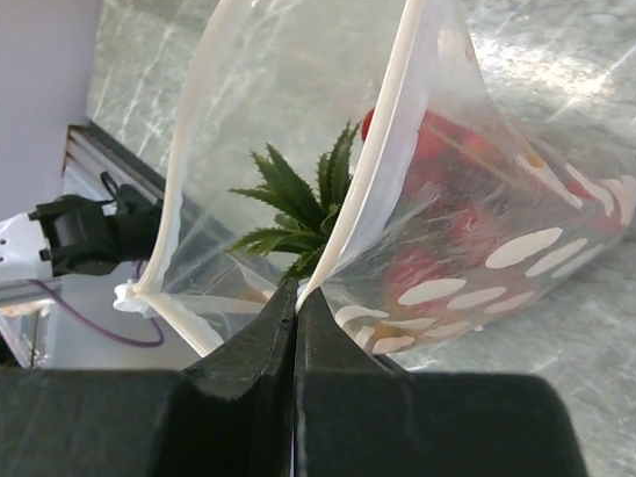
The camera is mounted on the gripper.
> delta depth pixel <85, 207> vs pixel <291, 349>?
Approx. 419 mm.
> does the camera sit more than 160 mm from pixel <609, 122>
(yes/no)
Yes.
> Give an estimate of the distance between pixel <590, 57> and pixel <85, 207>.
Approx. 500 mm.
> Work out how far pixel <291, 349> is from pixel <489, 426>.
Approx. 67 mm.
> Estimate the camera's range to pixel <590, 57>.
Approx. 288 mm.
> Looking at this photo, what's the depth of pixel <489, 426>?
Approx. 31 mm.
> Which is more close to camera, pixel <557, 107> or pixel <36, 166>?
Pixel <557, 107>.
